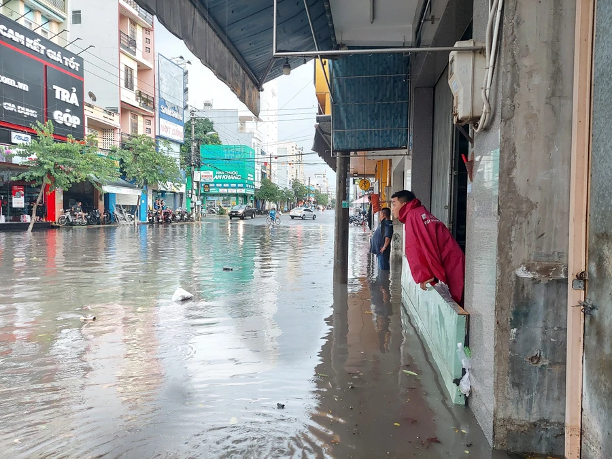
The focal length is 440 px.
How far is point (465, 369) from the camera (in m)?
3.164
